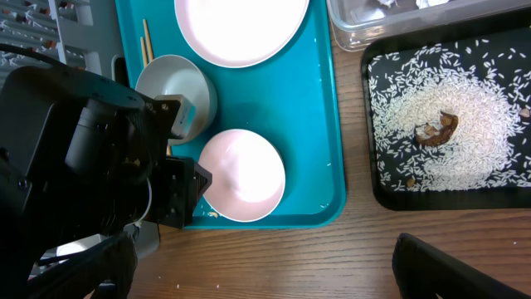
(1) How far should the end effector advance along its axis to be level with the black tray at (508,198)?
Solution: Around 6.7 inches to go.
(2) What's the remaining forward stroke to the pink bowl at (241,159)?
Solution: The pink bowl is 10.6 inches ahead.
(3) Operator check: the pink bowl left or right of TCP?
Solution: Left!
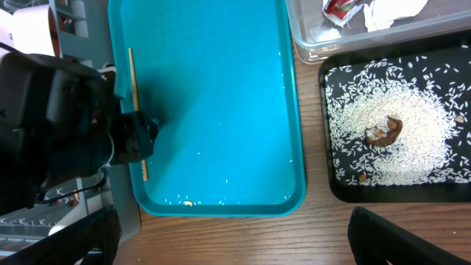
(4) How far should the end effector advance along its axis to be level with the black tray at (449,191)?
Solution: Around 6.5 inches to go.
(5) Operator check: the black tray left or right of TCP?
Solution: Right!
